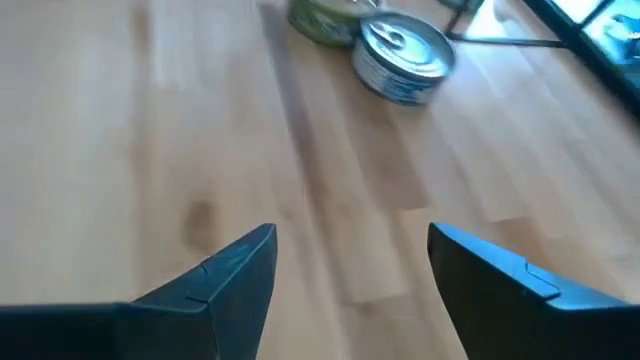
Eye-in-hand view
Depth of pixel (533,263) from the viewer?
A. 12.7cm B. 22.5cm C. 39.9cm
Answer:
B
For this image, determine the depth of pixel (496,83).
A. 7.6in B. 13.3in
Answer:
B
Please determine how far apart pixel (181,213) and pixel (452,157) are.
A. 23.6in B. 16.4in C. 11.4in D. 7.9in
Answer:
D
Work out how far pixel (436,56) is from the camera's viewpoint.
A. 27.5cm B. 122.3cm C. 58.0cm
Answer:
A
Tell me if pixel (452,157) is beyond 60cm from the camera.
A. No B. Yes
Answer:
A
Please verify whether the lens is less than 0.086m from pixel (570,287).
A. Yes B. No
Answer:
A
